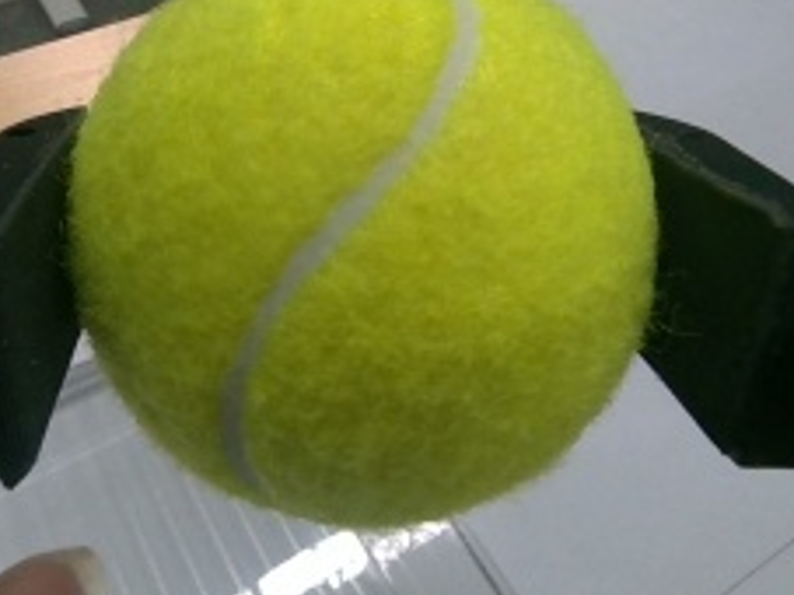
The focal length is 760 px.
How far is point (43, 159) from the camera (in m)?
0.093
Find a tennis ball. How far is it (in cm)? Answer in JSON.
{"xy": [365, 222], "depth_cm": 7.3}
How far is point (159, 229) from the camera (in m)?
0.080
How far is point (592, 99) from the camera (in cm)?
8.3
